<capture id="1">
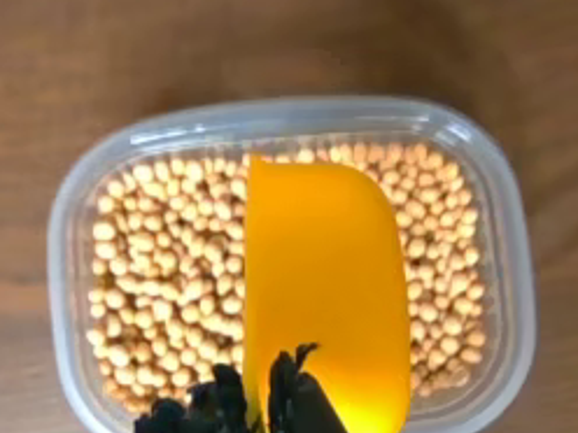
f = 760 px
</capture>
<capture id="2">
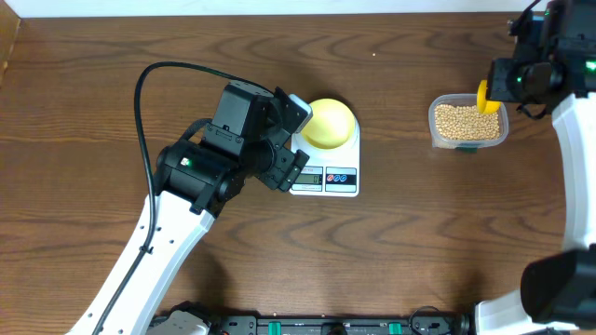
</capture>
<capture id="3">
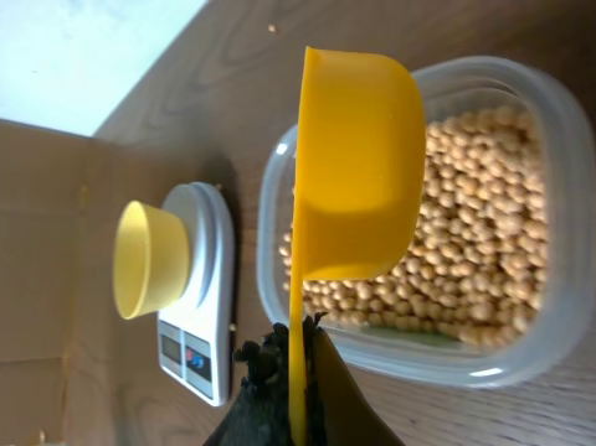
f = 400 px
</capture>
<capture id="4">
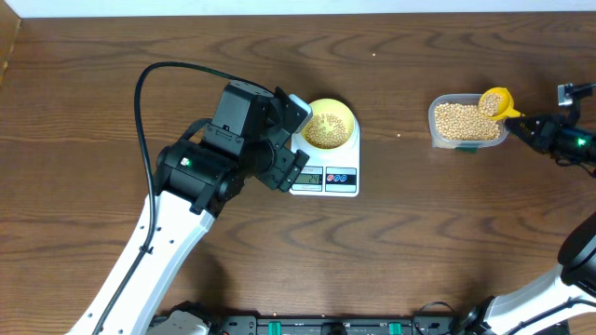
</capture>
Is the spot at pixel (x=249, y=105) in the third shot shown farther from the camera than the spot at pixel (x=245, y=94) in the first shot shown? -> yes
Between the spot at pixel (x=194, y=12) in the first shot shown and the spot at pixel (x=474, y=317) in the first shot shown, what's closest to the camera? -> the spot at pixel (x=474, y=317) in the first shot shown
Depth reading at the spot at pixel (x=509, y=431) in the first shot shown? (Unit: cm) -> 32.9 centimetres
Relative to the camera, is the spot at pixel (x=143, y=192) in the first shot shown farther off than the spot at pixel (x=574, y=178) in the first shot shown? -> no
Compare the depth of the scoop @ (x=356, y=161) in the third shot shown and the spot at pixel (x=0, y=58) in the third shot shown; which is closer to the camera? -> the scoop @ (x=356, y=161) in the third shot shown
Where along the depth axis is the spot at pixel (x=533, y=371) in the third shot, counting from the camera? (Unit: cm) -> 11.9 centimetres
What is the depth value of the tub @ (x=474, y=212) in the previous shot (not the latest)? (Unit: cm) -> 17.2 centimetres
